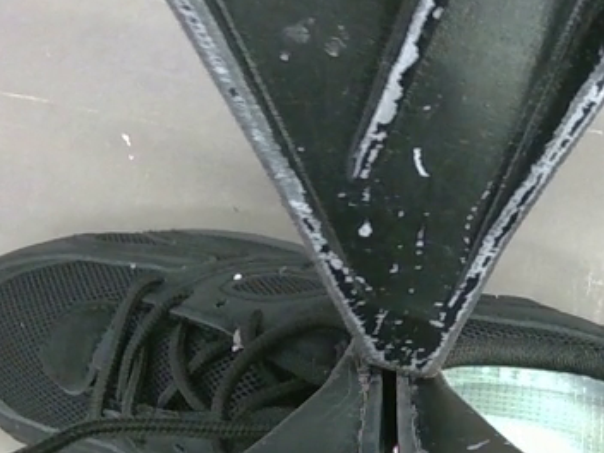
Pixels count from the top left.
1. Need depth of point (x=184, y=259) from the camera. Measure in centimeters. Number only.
23.0
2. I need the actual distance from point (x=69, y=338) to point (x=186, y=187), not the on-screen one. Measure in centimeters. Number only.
11.0
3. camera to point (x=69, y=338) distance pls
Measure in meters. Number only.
0.216
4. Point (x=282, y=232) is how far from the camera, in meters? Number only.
0.293
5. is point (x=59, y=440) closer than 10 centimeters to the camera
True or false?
False.
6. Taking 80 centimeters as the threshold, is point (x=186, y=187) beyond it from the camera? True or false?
False.
